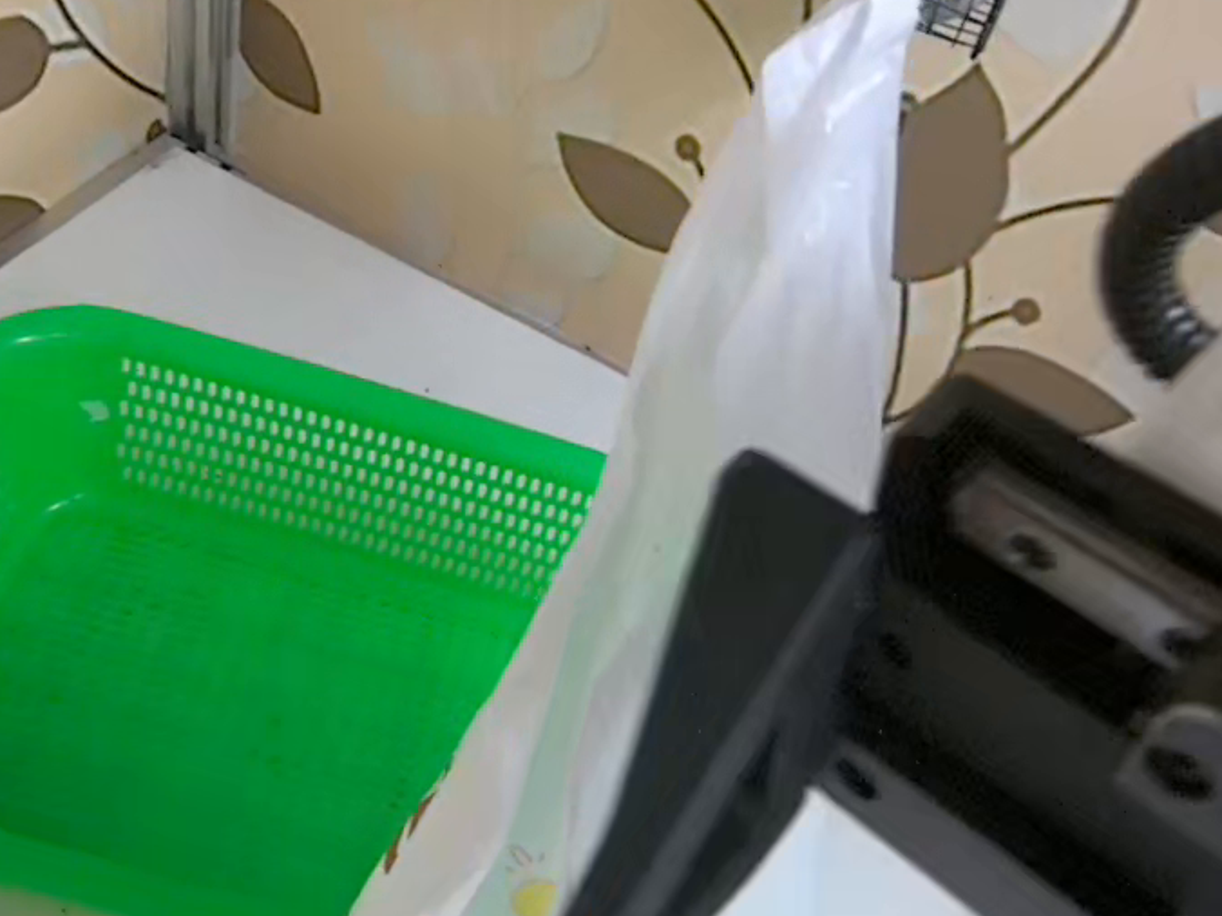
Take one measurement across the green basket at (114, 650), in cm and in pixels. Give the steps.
Real span ~ 25.7 cm
Edges: (58, 897), (219, 341)
Span in the image = sqrt((219 - 58)**2 + (897 - 341)**2) = 579 px
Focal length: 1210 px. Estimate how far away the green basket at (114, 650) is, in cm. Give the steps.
Depth = focal length * real span / span in the image = 1210 * 25.7 / 579 = 53.7 cm
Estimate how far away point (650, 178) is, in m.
0.80
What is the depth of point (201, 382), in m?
0.60
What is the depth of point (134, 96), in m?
0.84
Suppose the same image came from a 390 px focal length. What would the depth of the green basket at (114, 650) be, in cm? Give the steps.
Depth = focal length * real span / span in the image = 390 * 25.7 / 579 = 17.3 cm
